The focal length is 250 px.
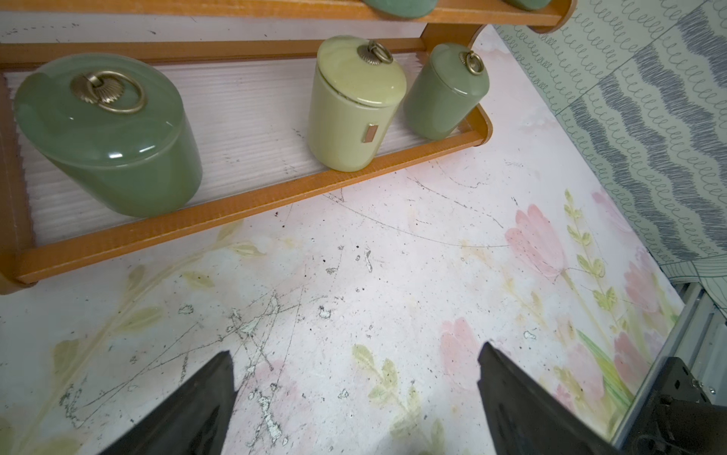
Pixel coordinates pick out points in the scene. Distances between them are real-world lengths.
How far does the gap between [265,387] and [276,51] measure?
0.327m

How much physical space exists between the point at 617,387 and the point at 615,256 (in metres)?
0.196

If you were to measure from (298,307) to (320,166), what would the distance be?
0.464 ft

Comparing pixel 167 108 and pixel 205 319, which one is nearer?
pixel 167 108

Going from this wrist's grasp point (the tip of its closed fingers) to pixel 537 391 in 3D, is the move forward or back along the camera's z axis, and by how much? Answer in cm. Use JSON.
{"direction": "back", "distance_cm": 2.3}

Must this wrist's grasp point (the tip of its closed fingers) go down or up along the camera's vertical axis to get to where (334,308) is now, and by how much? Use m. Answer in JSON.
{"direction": "down", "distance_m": 0.026}

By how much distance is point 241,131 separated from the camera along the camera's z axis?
0.877 feet

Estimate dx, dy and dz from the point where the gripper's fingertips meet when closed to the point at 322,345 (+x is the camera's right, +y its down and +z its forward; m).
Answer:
(-0.032, 0.053, 0.132)

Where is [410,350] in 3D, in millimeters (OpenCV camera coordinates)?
(51, 119, 252)

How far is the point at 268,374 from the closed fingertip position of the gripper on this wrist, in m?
0.148

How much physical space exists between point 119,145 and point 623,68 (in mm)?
743

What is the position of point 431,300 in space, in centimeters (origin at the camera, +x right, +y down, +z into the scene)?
(7.9, 8.0, 27.9)

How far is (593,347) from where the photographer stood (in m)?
0.333

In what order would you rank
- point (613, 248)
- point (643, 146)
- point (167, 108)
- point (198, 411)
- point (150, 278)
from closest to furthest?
point (198, 411) → point (167, 108) → point (150, 278) → point (613, 248) → point (643, 146)

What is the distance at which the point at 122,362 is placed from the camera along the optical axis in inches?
7.08

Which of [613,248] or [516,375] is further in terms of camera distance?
[613,248]

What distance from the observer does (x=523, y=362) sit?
29.0cm

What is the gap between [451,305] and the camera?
0.285 metres

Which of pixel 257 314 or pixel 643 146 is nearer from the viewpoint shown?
pixel 257 314

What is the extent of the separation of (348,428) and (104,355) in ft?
0.616

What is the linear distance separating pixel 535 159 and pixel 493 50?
24.3 cm

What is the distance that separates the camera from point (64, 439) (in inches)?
6.27

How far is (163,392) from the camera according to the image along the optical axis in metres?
0.182

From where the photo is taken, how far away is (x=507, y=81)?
0.500 meters

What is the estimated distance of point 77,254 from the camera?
173mm

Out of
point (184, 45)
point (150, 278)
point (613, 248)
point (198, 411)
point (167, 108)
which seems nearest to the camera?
point (198, 411)

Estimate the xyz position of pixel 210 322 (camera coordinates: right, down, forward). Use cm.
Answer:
(-11.9, 7.6, 20.6)
